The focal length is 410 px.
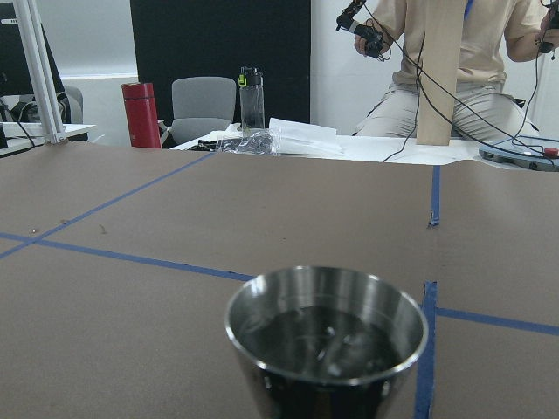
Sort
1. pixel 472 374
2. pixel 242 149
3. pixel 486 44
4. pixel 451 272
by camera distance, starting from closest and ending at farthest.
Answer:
pixel 472 374 → pixel 451 272 → pixel 242 149 → pixel 486 44

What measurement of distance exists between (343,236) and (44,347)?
0.906 ft

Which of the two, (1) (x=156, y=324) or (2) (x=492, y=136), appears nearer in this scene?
(1) (x=156, y=324)

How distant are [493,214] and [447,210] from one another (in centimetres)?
4.8

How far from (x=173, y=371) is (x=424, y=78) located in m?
1.125

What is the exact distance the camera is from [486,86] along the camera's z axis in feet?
4.893

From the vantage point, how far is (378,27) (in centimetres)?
158.1

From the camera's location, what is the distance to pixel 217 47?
2523mm

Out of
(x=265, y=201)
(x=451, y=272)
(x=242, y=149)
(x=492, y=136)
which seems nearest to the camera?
(x=451, y=272)

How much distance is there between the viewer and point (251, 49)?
8.100ft

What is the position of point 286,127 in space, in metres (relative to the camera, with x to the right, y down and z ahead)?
(0.017, -0.240, 1.159)

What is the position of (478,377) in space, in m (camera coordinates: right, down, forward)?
(0.117, 0.098, 0.239)

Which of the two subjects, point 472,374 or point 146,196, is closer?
point 472,374

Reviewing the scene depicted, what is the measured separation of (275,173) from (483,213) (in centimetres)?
30.3

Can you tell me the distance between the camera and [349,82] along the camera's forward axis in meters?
2.473

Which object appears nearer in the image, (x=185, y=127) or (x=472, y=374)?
(x=472, y=374)

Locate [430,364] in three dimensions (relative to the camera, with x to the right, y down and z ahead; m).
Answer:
(0.093, 0.095, 0.251)

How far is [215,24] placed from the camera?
248.0 centimetres

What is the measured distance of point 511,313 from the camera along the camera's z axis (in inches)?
11.55

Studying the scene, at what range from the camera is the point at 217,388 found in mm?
239

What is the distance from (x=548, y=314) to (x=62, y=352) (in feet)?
1.118

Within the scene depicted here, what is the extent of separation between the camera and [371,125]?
1497 mm

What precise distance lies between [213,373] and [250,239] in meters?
0.187
